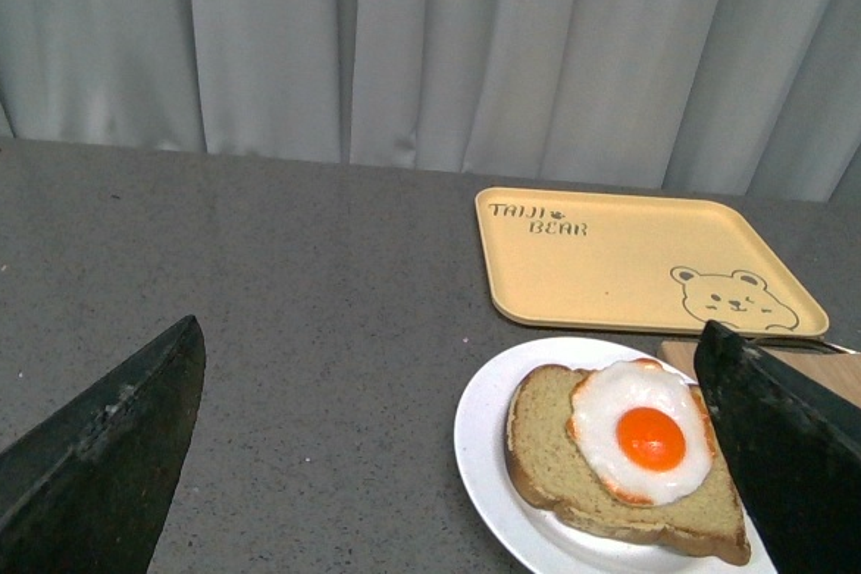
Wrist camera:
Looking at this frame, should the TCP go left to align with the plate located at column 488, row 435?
no

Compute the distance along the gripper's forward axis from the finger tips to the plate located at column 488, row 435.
approx. 193 mm

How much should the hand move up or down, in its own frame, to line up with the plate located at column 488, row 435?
down 250 mm

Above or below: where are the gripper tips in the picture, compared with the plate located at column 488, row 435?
above

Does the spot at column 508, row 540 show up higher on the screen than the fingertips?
no

